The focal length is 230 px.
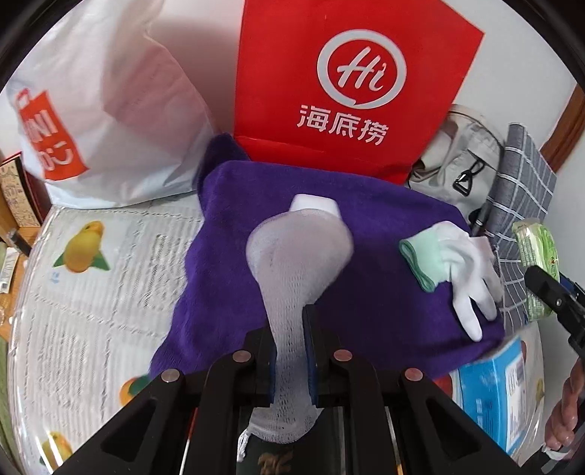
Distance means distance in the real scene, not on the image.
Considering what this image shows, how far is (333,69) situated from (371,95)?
4.5 cm

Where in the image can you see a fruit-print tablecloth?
[87, 292]

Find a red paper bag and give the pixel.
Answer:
(350,78)

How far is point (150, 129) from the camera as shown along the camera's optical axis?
0.15 meters

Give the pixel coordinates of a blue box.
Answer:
(492, 397)

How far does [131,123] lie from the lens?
0.412ft

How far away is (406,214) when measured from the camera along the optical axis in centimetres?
27.0

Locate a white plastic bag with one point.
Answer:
(106, 116)

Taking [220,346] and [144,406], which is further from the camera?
[220,346]

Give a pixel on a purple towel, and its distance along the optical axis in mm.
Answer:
(369,299), 205 mm

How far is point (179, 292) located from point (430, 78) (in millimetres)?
313

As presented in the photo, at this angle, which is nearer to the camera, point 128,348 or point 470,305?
point 128,348

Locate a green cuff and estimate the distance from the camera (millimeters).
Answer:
[424, 256], 233 millimeters

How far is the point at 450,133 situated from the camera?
0.780ft

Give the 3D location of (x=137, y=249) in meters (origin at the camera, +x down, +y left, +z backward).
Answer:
(0.009, 0.152, -0.189)

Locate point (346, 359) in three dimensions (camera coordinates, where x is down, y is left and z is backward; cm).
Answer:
(4.3, -1.9, -7.2)

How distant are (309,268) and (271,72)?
17.5 centimetres

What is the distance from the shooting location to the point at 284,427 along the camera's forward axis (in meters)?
0.08

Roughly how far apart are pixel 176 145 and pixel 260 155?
98 mm

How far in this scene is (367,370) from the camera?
6.4 cm

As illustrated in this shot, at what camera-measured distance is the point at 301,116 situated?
0.21 m

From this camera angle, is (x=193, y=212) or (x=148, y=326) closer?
(x=148, y=326)

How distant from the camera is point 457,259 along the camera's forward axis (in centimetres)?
22.3
